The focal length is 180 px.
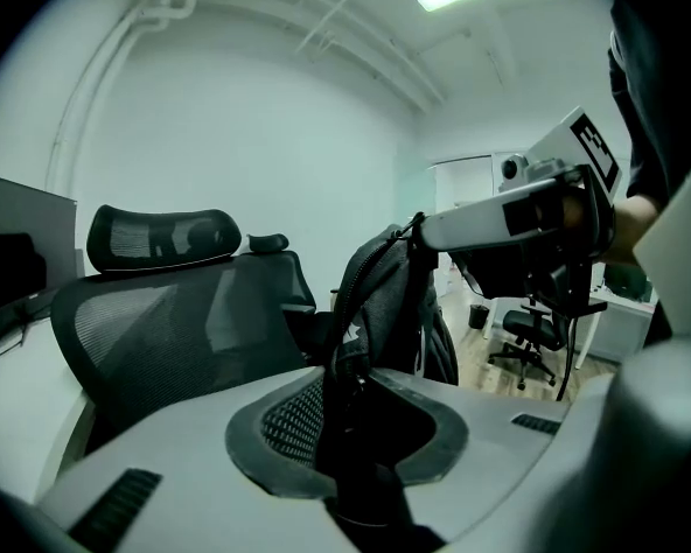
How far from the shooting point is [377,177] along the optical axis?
2121 mm

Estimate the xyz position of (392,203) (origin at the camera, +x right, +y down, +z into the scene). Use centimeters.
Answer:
(66.4, -103.0, 235.7)

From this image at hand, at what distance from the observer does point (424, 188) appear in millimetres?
2555

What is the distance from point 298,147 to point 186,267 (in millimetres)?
1627

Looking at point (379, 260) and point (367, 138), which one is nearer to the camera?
point (379, 260)

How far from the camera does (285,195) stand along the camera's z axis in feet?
4.75

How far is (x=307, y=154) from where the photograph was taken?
59.20 inches

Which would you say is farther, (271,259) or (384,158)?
(384,158)

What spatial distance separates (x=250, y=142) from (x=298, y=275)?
1.21 meters

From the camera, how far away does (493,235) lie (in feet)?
0.27

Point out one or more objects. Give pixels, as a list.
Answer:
- marker cube [595,149]

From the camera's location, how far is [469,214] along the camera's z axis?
0.09 m

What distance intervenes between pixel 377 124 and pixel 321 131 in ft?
3.34

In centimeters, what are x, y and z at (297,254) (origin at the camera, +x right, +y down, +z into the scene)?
(-43.6, -19.7, 155.5)

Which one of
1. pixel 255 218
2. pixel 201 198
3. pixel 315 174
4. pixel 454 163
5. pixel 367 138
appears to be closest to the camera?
pixel 201 198

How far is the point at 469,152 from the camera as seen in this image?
2097mm

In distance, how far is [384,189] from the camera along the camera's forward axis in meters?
2.22

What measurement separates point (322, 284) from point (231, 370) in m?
1.58
